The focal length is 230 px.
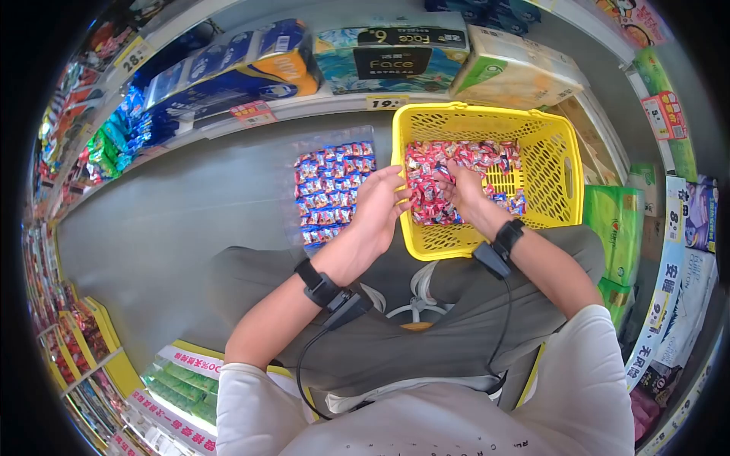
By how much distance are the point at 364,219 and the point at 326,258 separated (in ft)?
0.215

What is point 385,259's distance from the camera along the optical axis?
0.690 m

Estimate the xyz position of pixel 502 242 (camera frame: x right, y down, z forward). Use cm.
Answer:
(19.7, 0.8, 33.3)

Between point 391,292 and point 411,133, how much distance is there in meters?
0.459

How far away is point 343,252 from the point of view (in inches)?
10.80

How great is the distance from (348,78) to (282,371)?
0.580 m

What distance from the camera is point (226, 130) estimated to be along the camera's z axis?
1.753 ft

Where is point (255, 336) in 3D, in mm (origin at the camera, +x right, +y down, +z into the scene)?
(-154, 124, 245)

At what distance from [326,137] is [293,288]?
0.453 m

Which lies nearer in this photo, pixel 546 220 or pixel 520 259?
pixel 520 259

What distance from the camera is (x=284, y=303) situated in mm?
261

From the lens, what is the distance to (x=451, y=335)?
366mm

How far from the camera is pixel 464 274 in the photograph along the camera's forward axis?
0.474 m

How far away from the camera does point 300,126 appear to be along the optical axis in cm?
59.5

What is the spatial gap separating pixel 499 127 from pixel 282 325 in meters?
0.636

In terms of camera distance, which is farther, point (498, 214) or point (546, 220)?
point (546, 220)

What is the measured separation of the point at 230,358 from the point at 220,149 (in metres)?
0.701

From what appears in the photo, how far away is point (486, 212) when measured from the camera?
1.153 feet

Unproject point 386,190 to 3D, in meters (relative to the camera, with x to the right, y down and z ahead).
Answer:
(0.010, -0.061, 0.299)

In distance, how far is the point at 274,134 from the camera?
603mm
